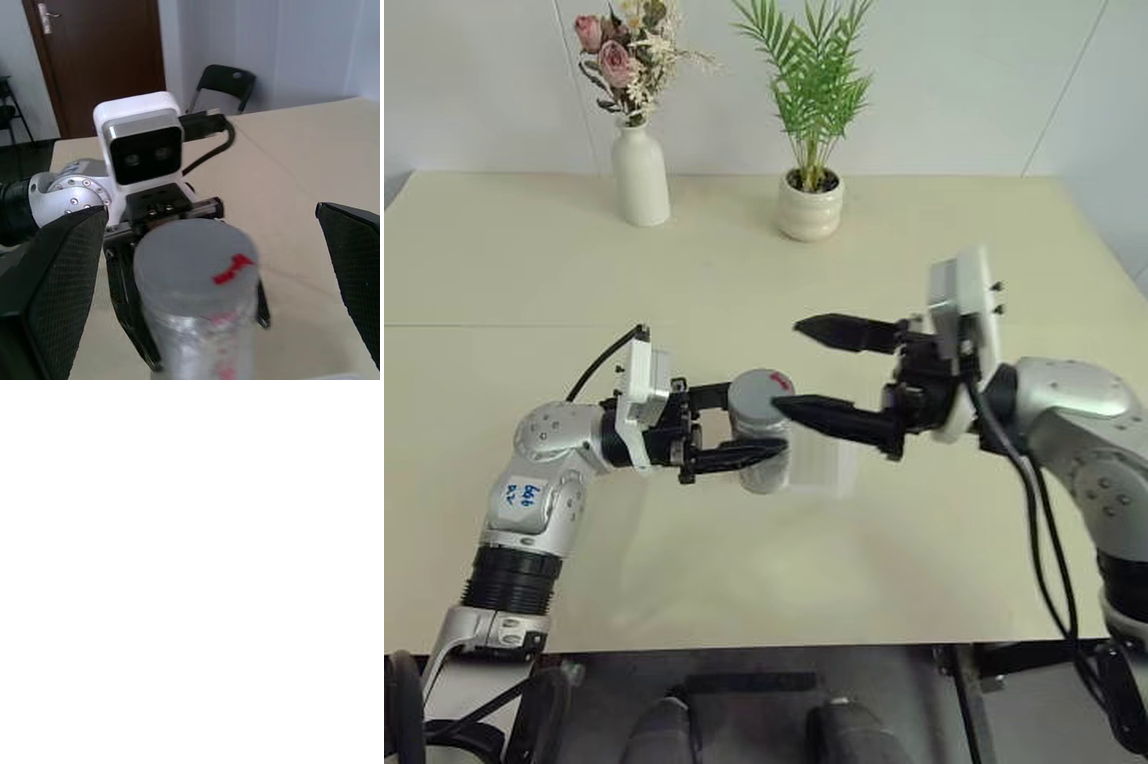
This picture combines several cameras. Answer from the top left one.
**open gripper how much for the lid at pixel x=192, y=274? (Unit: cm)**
4.4 centimeters

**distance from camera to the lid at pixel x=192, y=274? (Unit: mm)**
108 millimeters

